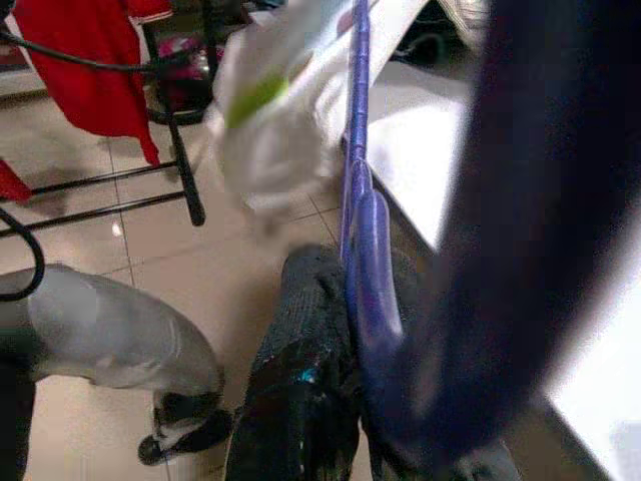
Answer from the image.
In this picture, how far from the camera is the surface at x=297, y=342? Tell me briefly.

Along the camera's viewing axis, the surface at x=297, y=342 is 0.063 m out.

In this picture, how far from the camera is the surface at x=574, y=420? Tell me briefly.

Along the camera's viewing axis, the surface at x=574, y=420 is 0.195 m out.

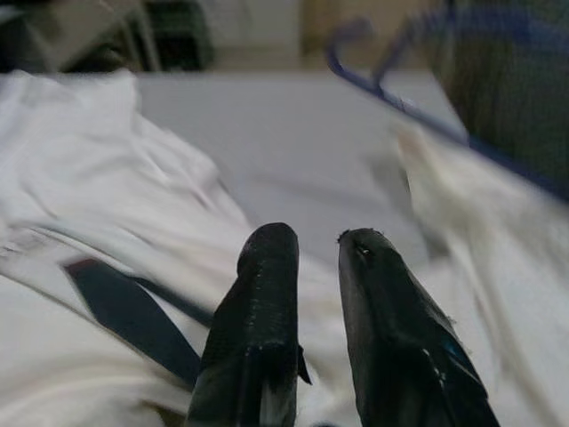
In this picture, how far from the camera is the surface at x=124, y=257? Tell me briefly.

Along the camera's viewing axis, the surface at x=124, y=257 is 0.197 m out.

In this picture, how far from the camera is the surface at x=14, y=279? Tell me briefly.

Along the camera's viewing axis, the surface at x=14, y=279 is 0.187 m out.

